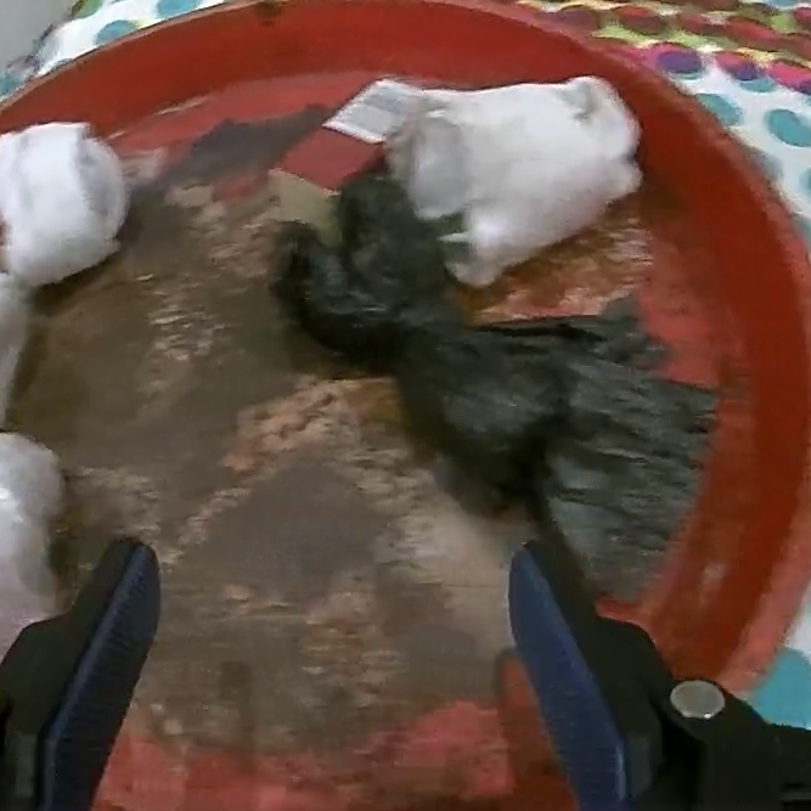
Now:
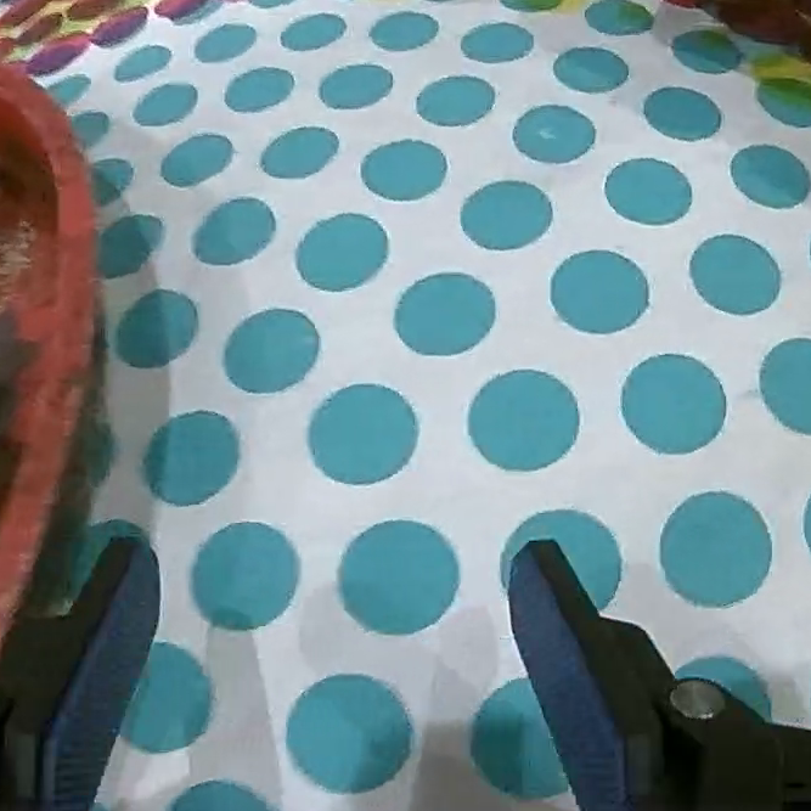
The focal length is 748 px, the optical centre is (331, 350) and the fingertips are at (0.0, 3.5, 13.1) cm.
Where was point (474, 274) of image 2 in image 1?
out of view
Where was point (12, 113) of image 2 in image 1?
[676, 118]
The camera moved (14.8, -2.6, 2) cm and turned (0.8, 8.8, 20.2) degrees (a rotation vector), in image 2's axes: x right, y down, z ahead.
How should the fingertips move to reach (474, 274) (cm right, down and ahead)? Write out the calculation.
In image 1: out of view, so can't triangulate
Depth ≈ 18.3 cm
Right of the camera = (x − centre x) × depth ÷ focal length = (474 − 331) × 18.3 ÷ 748 = 3.5 cm
Down from the camera = (y − centre y) × depth ÷ focal length = (274 − 350) × 18.3 ÷ 748 = -1.9 cm
Offset = (right, down, depth) − fingertips = (3.5, -1.9, 18.3) − (0.0, 3.5, 13.1) = (3.5, -5.4, 5.2) cm
Between the fingers? no
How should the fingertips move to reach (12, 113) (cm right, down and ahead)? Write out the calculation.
In image 1: (676, 118)
Lens distortion: too large to triangulate
Depth ≈ 21.7 cm
Right of the camera ≈ -10.3 cm
Down from the camera ≈ -7.6 cm
Offset = (right, down, depth) − fingertips = (-10.3, -7.6, 21.7) − (0.0, 3.5, 13.1) = (-10.3, -11.1, 8.6) cm
Between the fingers? no
